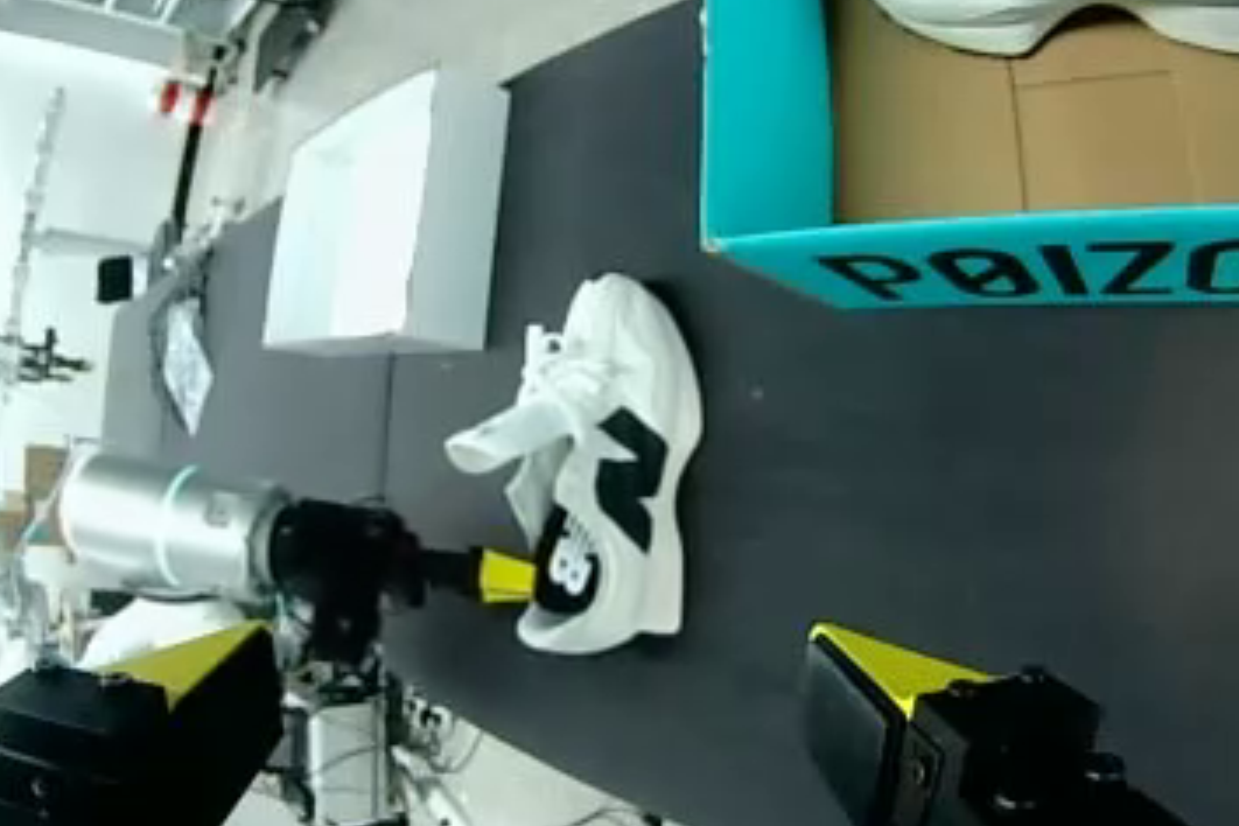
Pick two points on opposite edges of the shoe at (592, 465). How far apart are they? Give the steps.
Physical span ≈ 24.7 cm
Opposite edges: (539, 331), (658, 630)
Span in the image = √((658 - 539)² + (630 - 331)²) = 322 px
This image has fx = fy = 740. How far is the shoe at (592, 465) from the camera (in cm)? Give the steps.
Distance = focal length × physical span / span in the image = 740 × 24.7 / 322 = 56.8 cm
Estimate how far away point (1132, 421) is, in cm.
32.3
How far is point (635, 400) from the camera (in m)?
0.54
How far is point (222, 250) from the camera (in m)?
1.50
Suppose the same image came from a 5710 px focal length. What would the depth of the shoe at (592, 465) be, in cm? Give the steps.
Distance = focal length × physical span / span in the image = 5710 × 24.7 / 322 = 438.0 cm
